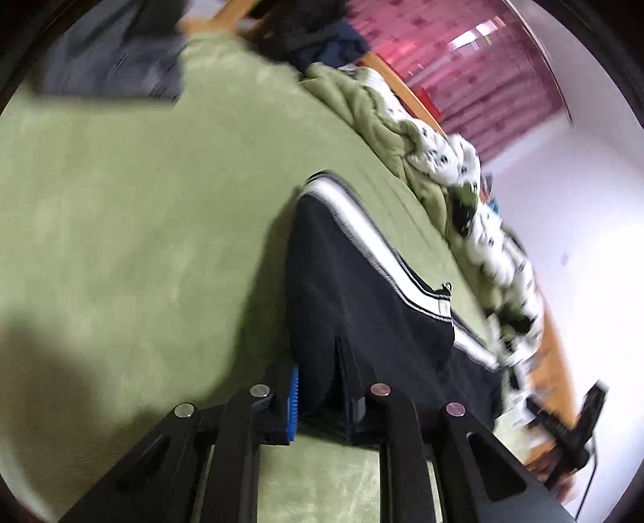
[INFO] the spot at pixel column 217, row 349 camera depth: 11.3 cm.
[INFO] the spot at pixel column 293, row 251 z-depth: 17.1 cm.
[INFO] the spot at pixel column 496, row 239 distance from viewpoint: 73.6 cm.
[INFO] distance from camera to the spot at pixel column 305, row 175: 27.6 cm.
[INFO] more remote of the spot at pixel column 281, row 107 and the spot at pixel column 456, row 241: The spot at pixel column 456, row 241.
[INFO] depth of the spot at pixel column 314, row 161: 31.6 cm.
